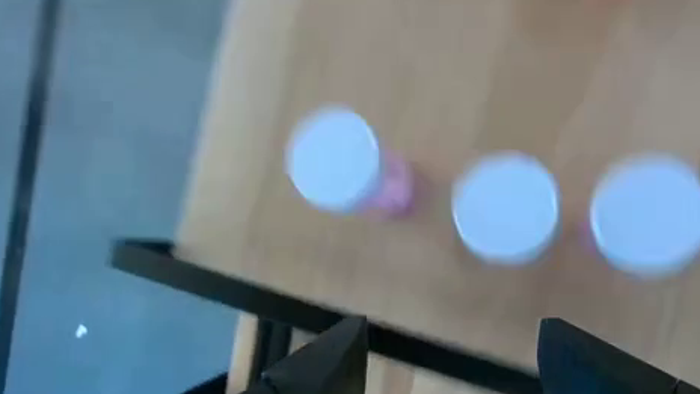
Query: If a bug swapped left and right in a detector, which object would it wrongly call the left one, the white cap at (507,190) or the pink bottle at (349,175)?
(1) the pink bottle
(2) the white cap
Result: 2
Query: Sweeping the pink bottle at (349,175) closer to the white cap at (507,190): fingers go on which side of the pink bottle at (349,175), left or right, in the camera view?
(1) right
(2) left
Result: 2
